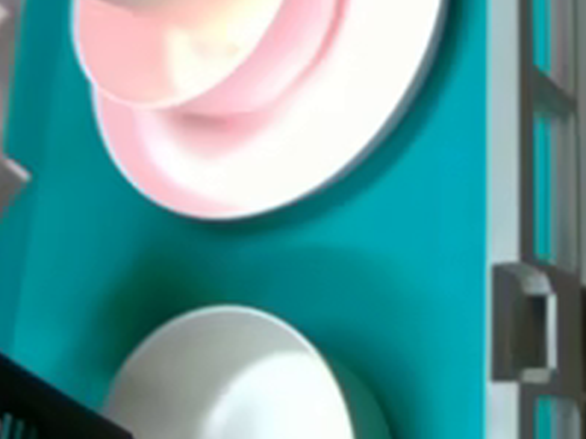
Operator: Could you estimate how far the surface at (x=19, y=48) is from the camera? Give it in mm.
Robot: 533 mm
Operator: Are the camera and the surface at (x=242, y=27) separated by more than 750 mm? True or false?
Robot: false
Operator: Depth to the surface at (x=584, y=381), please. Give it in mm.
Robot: 263 mm
